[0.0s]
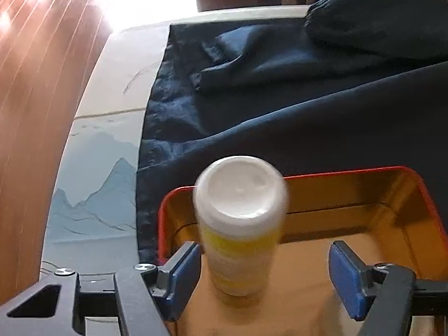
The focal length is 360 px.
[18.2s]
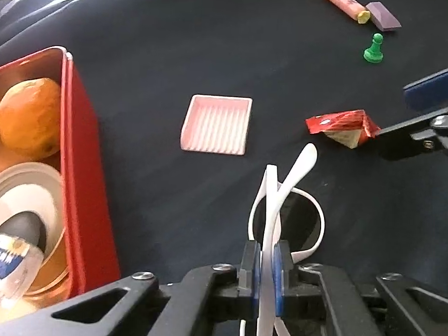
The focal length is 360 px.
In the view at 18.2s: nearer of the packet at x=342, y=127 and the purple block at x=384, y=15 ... packet
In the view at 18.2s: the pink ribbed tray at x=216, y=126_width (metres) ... 0.044
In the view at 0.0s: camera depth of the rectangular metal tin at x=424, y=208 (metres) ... 0.241
